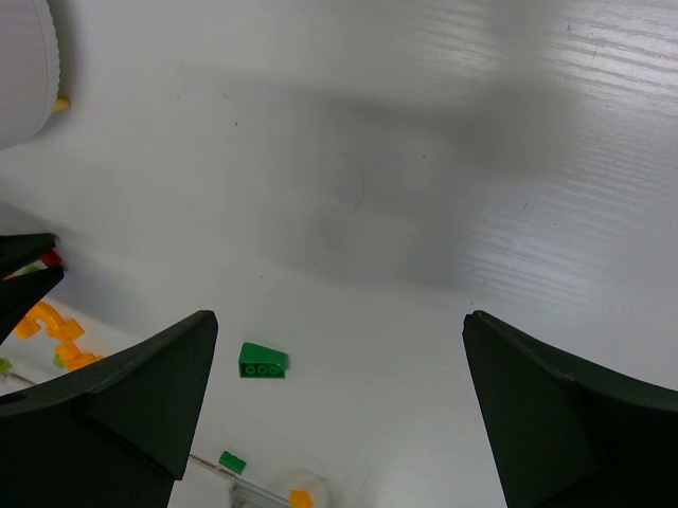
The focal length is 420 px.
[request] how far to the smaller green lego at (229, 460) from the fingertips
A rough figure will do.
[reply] 0.30 m
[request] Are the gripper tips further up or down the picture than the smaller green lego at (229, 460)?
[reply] up
